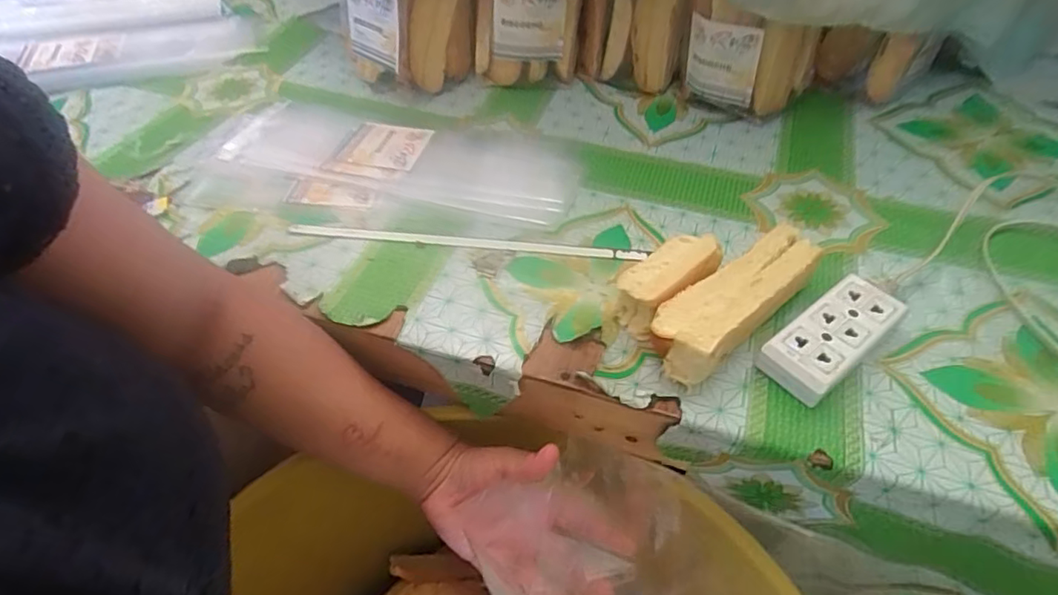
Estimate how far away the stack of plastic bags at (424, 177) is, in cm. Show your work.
Opposite edges: (230, 135), (576, 192)
True size ≈ 31.0 cm
Size in the image = sqrt((576 - 230)^2 + (192 - 135)^2) = 351 px
Focal length ≈ 580 px
Depth = focal length * true size / size in the image = 580 * 31.0 / 351 = 51.2 cm
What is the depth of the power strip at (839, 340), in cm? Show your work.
Opposite edges: (779, 385), (879, 287)
True size ≈ 9.1 cm
Size in the image = sqrt((879 - 779)^2 + (385 - 287)^2) = 140 px
Depth = focal length * true size / size in the image = 580 * 9.1 / 140 = 37.7 cm
